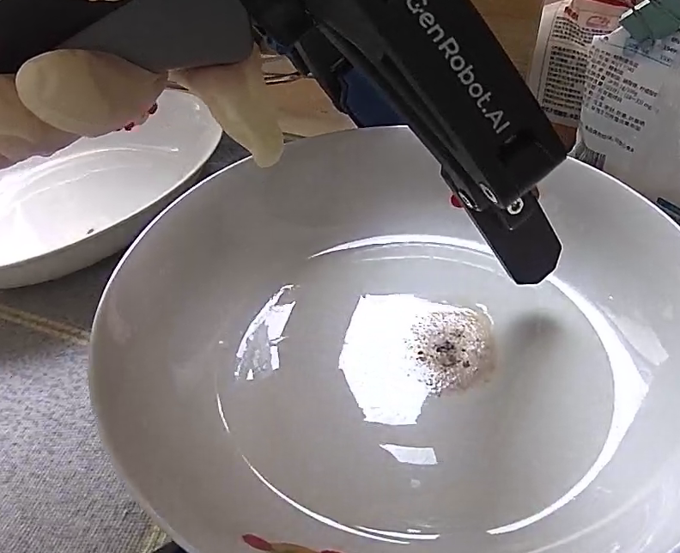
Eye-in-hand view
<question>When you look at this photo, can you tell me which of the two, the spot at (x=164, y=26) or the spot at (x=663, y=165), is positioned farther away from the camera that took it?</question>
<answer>spot at (x=663, y=165)</answer>
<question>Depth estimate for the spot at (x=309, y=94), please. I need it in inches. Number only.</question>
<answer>14.4</answer>
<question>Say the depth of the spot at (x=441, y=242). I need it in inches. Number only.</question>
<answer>7.7</answer>
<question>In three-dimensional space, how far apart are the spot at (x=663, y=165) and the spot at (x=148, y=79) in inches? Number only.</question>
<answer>9.1</answer>
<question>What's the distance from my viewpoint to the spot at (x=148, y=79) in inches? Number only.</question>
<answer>6.2</answer>
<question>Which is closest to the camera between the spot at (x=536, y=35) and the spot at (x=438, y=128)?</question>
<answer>spot at (x=438, y=128)</answer>
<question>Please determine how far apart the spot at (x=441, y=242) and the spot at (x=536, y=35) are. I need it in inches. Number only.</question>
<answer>6.3</answer>
